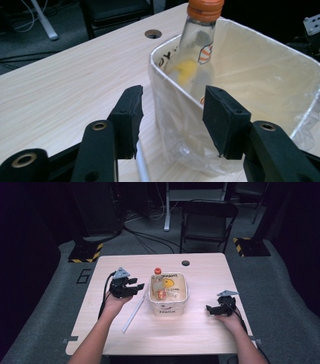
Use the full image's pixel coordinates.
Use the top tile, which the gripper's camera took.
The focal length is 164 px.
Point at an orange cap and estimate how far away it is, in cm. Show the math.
Pixel: (205, 8)
Endpoints: (187, 11), (221, 11)
Apparent size = 221 − 187 = 34 px
Physical size ≈ 2.9 cm
Distance = focal length × physical size / apparent size = 164 × 2.9 / 34 = 14.0 cm
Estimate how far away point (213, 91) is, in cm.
9.6
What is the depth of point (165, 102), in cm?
18.6
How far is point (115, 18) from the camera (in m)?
0.99
